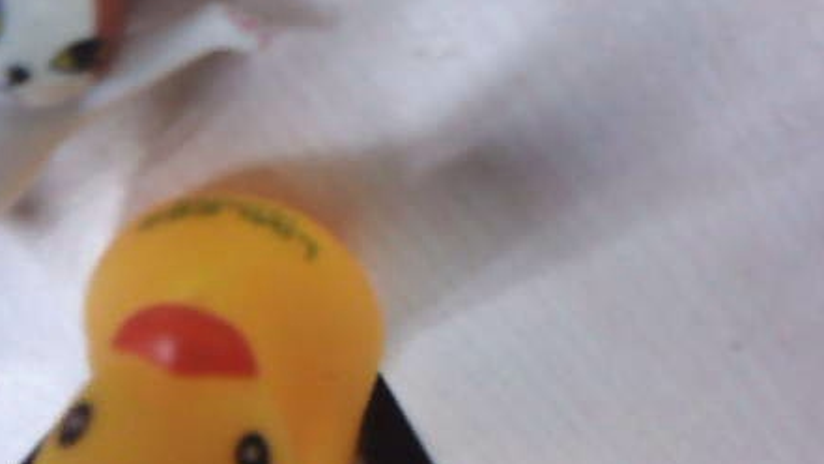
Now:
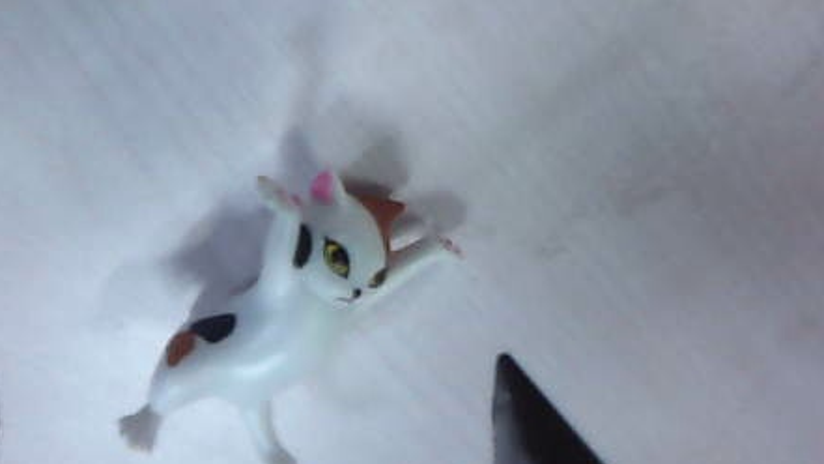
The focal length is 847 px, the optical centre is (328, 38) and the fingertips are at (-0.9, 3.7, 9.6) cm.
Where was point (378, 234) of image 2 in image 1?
out of view
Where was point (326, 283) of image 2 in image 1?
out of view
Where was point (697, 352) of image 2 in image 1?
[676, 247]
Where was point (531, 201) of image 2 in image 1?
out of view
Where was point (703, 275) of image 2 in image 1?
[697, 115]
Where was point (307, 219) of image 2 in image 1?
out of view
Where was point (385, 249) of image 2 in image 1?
[100, 7]
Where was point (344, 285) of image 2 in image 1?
out of view
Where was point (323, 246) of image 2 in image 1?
out of view
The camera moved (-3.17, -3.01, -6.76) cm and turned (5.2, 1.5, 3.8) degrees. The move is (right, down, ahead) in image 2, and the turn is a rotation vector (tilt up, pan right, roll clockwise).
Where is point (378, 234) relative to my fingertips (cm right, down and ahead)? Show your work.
Match in image 1: out of view, so can't triangulate
Depth ~ 14.2 cm
Right of the camera = (x - centre x) * depth / focal length = (378 - 328) * 14.2 / 847 = 0.8 cm
Down from the camera = (y - centre y) * depth / focal length = (234 - 38) * 14.2 / 847 = 3.3 cm
Offset = (right, down, depth) - fingertips = (0.8, 3.3, 14.2) - (-0.9, 3.7, 9.6) = (1.7, -0.4, 4.6) cm
Would the fingertips close on that exact spot? no
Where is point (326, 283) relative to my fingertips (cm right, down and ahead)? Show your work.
Match in image 1: out of view, so can't triangulate
Depth ~ 13.7 cm
Right of the camera = (x - centre x) * depth / focal length = (326 - 328) * 13.7 / 847 = 0.0 cm
Down from the camera = (y - centre y) * depth / focal length = (283 - 38) * 13.7 / 847 = 4.0 cm
Offset = (right, down, depth) - fingertips = (0.0, 4.0, 13.7) - (-0.9, 3.7, 9.6) = (0.9, 0.3, 4.1) cm
Would the fingertips close on that exact spot? no
